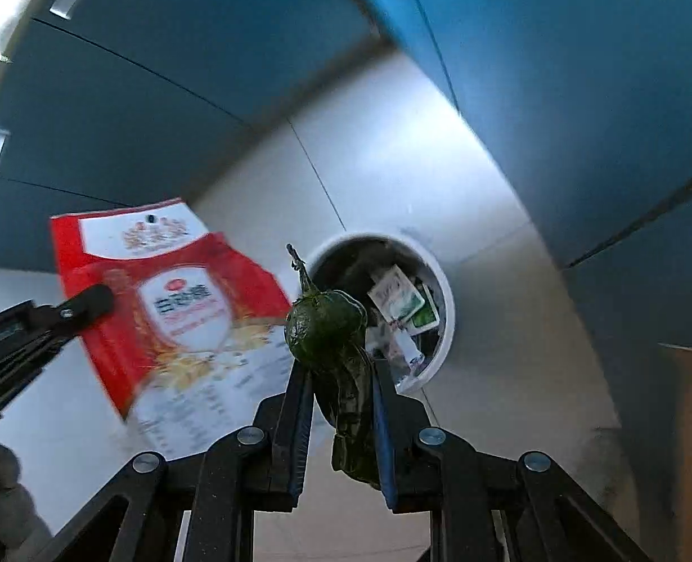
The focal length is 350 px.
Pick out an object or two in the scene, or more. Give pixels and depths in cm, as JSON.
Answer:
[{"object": "wilted green pepper", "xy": [326, 329], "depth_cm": 10.8}]

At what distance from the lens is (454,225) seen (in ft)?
2.057

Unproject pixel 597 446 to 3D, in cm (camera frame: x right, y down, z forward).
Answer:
(47.7, 31.5, 47.8)

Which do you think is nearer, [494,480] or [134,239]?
[494,480]

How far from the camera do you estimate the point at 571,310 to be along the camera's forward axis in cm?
52.5

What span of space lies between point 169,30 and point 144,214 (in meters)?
0.556

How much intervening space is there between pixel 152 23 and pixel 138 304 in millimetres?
601

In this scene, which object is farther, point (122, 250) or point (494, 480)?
point (122, 250)

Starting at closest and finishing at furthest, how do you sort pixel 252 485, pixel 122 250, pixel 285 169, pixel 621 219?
pixel 252 485
pixel 122 250
pixel 621 219
pixel 285 169

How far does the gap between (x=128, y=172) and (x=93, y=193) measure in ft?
0.371

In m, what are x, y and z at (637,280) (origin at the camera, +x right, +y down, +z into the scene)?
(0.247, 0.000, 0.218)

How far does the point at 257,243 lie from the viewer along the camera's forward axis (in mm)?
830

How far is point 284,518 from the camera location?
0.769 metres

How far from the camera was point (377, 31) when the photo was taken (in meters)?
0.687

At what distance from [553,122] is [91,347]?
0.341 meters

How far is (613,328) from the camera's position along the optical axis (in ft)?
1.154

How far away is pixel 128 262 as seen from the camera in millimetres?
150

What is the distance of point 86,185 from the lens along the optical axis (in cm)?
66.5
